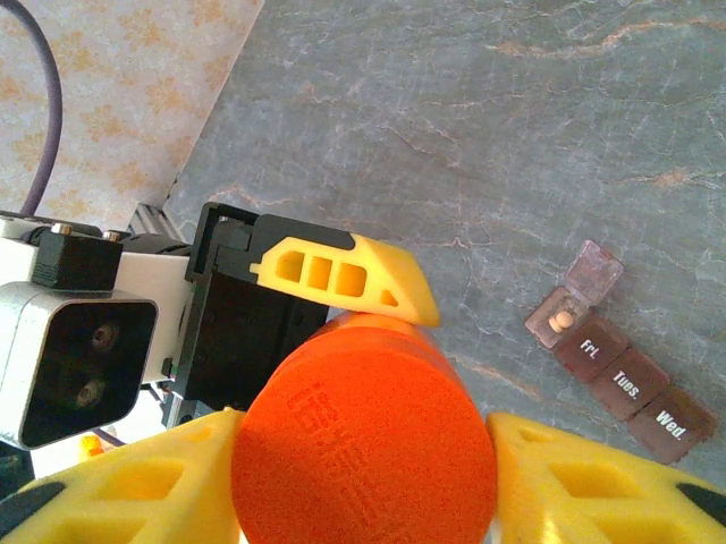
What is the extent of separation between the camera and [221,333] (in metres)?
0.176

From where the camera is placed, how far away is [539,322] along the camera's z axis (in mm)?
301

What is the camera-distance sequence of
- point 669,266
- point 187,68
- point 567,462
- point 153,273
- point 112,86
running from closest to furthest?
point 567,462 < point 153,273 < point 669,266 < point 112,86 < point 187,68

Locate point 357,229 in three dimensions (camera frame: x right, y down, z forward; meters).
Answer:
(-0.010, -0.038, 0.436)

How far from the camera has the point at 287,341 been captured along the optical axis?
0.198m

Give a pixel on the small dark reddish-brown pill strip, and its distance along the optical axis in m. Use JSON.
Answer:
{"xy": [624, 380], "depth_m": 0.262}

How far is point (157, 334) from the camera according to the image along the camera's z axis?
0.568 feet

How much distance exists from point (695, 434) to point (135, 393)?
27.6 centimetres

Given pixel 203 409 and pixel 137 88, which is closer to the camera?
pixel 203 409

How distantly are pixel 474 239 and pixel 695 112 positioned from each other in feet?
0.537

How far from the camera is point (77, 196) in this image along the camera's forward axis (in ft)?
2.214

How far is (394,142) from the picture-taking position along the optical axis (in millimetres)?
422

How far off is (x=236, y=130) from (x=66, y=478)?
58.2cm

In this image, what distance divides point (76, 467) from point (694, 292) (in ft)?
1.028

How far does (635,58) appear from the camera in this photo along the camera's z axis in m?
0.302

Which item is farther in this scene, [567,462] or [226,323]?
[226,323]

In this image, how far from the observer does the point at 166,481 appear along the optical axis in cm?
7.1

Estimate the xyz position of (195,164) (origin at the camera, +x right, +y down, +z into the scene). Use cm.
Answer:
(-25.0, -15.1, 64.3)
